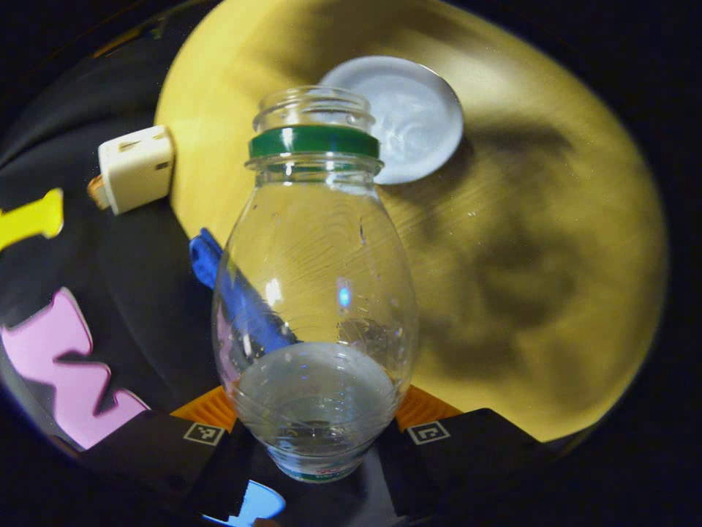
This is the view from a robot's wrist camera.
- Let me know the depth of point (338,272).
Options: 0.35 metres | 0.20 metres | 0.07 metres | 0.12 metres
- 0.07 metres
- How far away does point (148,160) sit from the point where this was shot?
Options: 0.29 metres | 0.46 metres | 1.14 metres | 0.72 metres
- 0.29 metres
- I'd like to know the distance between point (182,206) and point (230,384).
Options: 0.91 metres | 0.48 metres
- 0.48 metres
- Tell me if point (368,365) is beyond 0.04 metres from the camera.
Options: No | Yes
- Yes
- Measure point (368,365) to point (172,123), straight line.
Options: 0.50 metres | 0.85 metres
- 0.50 metres
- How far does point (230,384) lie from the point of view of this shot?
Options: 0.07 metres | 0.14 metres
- 0.07 metres
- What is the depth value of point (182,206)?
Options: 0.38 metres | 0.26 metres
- 0.38 metres
